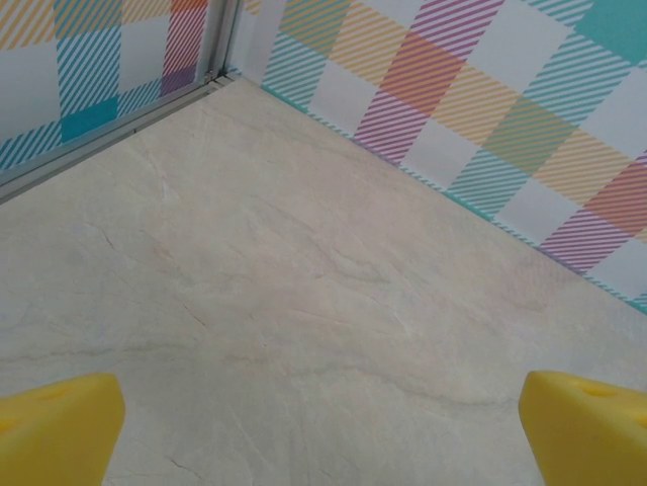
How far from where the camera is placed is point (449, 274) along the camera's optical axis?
1.589ft

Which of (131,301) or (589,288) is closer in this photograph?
(131,301)

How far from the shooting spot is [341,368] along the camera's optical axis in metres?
0.341

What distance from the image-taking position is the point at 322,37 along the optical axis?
576 mm

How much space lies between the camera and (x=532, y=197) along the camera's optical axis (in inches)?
23.67

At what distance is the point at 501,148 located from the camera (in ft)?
1.890

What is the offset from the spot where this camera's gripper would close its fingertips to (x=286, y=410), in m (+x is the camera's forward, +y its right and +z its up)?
(0.206, -0.024, -0.090)

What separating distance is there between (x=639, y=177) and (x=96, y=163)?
0.673 m

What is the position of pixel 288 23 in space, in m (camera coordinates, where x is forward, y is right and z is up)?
(0.581, -0.043, 0.325)

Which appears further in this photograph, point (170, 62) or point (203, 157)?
point (170, 62)

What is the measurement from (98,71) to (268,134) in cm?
20.8

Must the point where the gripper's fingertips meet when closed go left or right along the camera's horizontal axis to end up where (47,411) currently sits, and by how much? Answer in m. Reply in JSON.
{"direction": "left", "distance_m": 0.050}

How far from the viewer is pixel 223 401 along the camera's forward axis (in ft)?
0.938

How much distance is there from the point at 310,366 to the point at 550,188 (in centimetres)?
46.9

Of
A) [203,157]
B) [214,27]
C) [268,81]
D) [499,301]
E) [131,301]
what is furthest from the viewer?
[268,81]

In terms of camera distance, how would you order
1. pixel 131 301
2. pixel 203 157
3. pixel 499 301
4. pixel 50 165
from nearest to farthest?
1. pixel 131 301
2. pixel 50 165
3. pixel 203 157
4. pixel 499 301

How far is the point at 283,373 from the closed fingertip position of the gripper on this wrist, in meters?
0.237

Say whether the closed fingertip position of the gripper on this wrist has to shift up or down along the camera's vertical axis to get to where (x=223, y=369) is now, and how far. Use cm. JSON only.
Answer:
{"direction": "down", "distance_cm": 6.0}

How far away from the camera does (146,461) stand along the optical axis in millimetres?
244

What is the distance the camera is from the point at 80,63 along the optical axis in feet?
1.338

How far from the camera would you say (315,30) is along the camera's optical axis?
57.4 centimetres

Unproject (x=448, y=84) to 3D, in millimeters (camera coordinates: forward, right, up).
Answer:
(553, 183, 223)

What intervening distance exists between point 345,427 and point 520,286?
13.47 inches

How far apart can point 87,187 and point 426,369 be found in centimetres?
35.9

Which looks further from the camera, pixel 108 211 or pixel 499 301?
pixel 499 301

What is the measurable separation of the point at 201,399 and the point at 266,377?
5.2 cm

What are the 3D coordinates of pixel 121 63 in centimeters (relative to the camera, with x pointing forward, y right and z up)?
(46.5, -23.2, 21.4)
